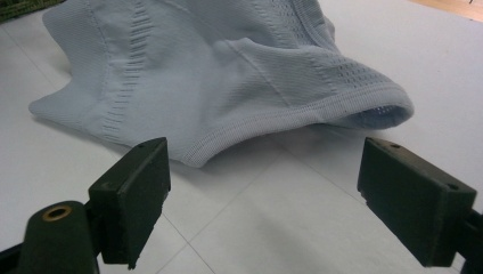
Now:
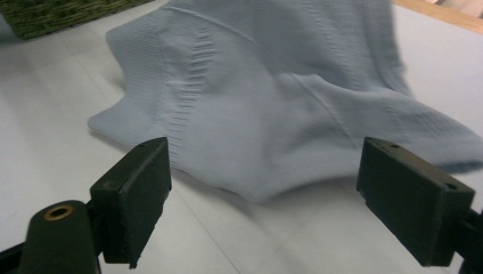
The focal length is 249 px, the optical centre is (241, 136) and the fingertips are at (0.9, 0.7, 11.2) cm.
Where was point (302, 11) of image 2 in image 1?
out of view
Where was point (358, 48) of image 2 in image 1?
[281, 7]
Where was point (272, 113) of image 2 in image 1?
[210, 80]
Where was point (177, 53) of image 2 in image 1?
[116, 30]
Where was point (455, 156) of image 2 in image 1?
[374, 103]
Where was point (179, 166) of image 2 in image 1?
[121, 140]
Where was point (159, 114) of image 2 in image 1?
[103, 94]
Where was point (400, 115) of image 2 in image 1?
[324, 69]
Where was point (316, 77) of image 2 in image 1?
[245, 39]
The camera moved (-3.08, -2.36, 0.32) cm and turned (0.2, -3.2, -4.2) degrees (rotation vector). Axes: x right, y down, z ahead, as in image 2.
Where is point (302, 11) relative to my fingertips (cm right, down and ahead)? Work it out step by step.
Same point in image 1: out of view, so can't triangulate
Depth by eye ~ 15.2 cm
Right of the camera = (x - centre x) * depth / focal length = (302 - 241) * 15.2 / 249 = 3.7 cm
Down from the camera = (y - centre y) * depth / focal length = (11 - 136) * 15.2 / 249 = -7.6 cm
From the fingertips = (right, down, depth) - fingertips = (3.7, -7.6, 15.2) - (0.9, 0.7, 11.2) = (2.8, -8.3, 4.0) cm
Would closing now pinch that exact spot? no
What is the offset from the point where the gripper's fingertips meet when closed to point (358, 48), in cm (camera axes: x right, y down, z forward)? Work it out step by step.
Same point in image 1: (281, 7)
Lens distortion: small
With the camera's turn undone = (281, 7) rotated by (-0.2, 3.2, 4.2) degrees = (305, 10)
Shift in x = 305 - 358 = -53 px
Pixels from centre = 305 - 241 = 64 px
Depth = (focal length * move right - pixels from centre * move ahead) / shift = (249 * (-3.08) - 64 * 0.32) / (-53) = (-766.92 - 20.48) / (-53) = -787.4 / (-53) = 14.9 cm
Right of the camera = (x - centre x) * depth / focal length = (358 - 241) * 14.9 / 249 = 7.0 cm
Down from the camera = (y - centre y) * depth / focal length = (48 - 136) * 14.9 / 249 = -5.3 cm
From the fingertips = (right, down, depth) - fingertips = (7.0, -5.3, 14.9) - (0.9, 0.7, 11.2) = (6.1, -6.0, 3.7) cm
Would closing now pinch that exact spot? no
